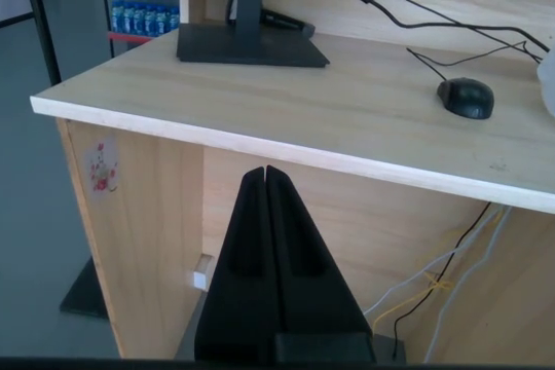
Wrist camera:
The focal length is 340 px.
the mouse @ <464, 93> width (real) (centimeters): 6.6
